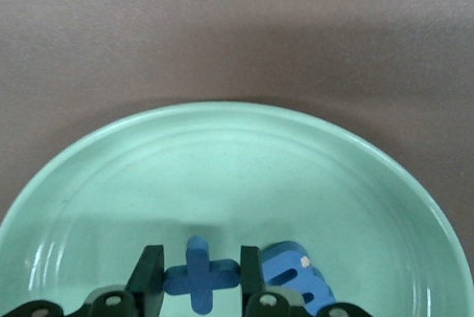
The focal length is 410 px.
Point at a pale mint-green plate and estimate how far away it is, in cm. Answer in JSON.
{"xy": [237, 174], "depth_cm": 17.1}
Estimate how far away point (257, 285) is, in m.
0.13
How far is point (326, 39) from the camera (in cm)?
16.1
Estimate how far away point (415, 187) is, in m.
0.14
